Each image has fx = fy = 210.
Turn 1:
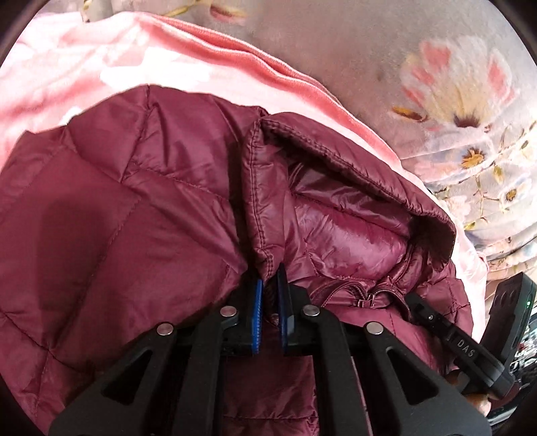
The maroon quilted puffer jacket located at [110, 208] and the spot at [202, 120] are 7.3 centimeters apart.
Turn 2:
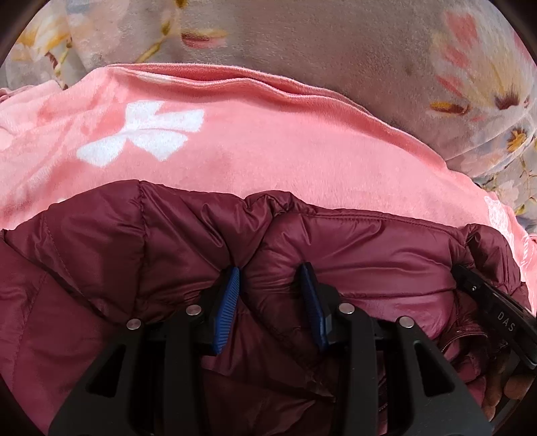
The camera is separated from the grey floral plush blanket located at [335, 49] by 12.5 centimeters.
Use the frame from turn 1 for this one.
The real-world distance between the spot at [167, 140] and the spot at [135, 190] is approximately 3.4 centimeters.
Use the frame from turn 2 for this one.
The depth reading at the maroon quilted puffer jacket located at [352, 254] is 10.6 centimeters.
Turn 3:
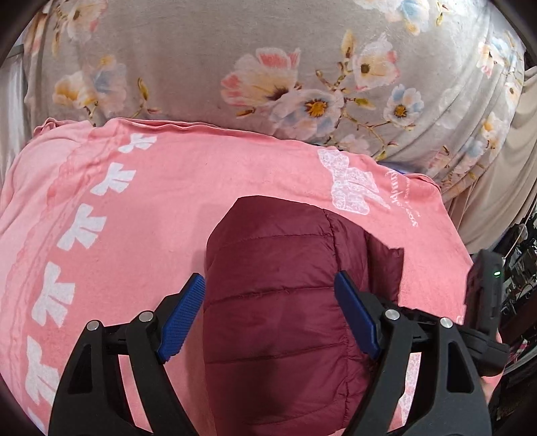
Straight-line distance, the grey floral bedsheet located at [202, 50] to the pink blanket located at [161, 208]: 35.5 centimeters.
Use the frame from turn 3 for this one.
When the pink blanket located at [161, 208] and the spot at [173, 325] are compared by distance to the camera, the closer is the spot at [173, 325].
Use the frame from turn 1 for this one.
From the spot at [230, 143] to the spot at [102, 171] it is 7.5 centimeters.
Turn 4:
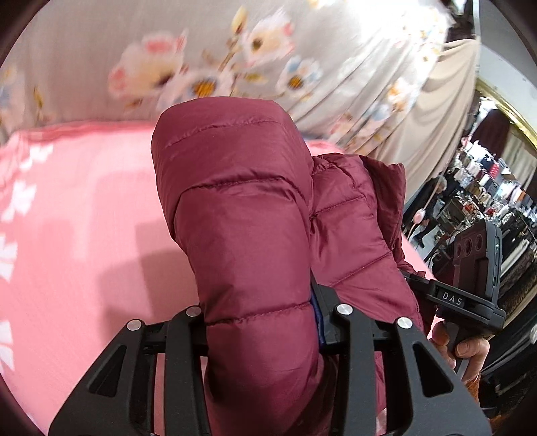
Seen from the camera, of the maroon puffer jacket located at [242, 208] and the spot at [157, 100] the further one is the spot at [157, 100].
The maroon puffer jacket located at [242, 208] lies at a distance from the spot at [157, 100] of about 49.6 centimeters.
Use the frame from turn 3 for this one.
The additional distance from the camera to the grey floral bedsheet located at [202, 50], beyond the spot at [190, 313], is 23.6 centimeters.
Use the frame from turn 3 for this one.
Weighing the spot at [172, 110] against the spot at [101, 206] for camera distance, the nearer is the spot at [101, 206].
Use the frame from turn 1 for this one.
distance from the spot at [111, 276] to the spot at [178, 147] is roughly 7.4 centimeters
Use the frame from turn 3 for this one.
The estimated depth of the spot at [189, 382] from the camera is 17.4 centimeters.
